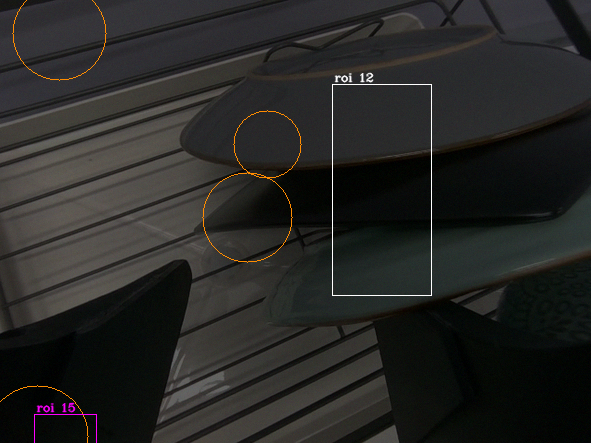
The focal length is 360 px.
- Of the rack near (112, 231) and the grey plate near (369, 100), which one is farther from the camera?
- The rack is further.
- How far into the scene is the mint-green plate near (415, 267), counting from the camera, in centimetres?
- I'd estimate 9.2 cm.
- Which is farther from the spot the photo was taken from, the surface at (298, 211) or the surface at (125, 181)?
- The surface at (125, 181) is the more distant one.
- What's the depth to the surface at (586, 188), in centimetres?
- The camera is 9.1 cm from the surface at (586, 188).
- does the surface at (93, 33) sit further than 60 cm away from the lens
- No
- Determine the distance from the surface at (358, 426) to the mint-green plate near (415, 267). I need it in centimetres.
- 20.9 cm or so.
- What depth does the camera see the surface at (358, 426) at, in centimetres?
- Close to 25.4 cm.
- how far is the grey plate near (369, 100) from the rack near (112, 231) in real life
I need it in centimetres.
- That's roughly 21.3 cm.
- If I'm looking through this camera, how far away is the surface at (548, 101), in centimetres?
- It's 11.2 cm away.
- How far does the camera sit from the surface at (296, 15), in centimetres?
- It's 28.8 cm away.
